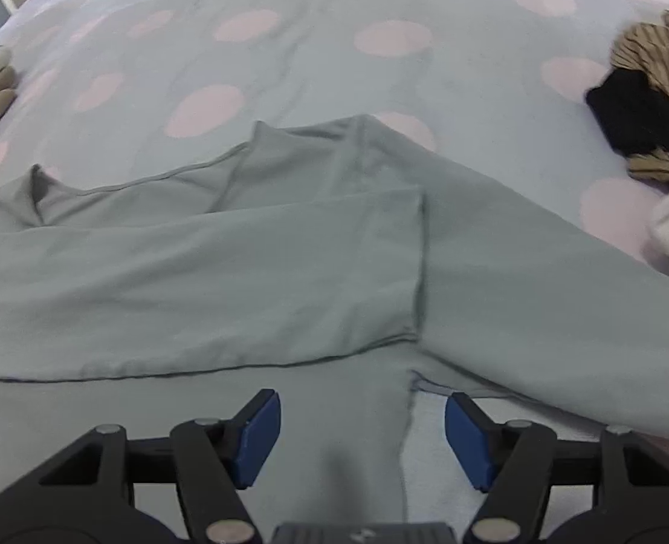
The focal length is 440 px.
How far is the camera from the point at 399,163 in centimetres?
27.6

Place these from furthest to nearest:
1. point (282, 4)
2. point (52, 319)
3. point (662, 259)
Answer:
point (282, 4), point (52, 319), point (662, 259)

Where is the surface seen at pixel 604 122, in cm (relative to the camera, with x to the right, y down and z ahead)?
(20.1, -11.6, 28.5)

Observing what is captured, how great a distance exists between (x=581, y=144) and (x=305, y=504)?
0.30 metres

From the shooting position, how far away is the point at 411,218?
0.861ft

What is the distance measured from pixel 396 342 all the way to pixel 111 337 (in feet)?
0.58

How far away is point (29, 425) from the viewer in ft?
0.80

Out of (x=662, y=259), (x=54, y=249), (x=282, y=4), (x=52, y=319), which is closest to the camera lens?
(x=662, y=259)

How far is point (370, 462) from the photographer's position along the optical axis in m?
0.21

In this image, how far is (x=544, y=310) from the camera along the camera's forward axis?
0.759 feet

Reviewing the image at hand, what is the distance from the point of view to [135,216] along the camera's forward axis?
1.065ft

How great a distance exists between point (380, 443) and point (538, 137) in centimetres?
23.6

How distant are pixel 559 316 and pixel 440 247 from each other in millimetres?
80

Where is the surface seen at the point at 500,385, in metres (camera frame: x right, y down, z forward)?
(0.080, 0.055, 0.205)

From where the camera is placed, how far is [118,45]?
0.50m

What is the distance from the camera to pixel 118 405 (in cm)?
24.5

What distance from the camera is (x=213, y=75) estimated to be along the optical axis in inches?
15.85

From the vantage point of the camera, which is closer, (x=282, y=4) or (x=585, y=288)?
(x=585, y=288)

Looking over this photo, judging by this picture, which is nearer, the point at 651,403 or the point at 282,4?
the point at 651,403

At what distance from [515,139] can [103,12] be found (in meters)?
0.70

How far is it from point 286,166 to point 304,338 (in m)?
0.13

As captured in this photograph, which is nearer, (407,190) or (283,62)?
(407,190)

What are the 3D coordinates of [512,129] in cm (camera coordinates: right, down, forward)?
(12.8, -10.6, 30.3)
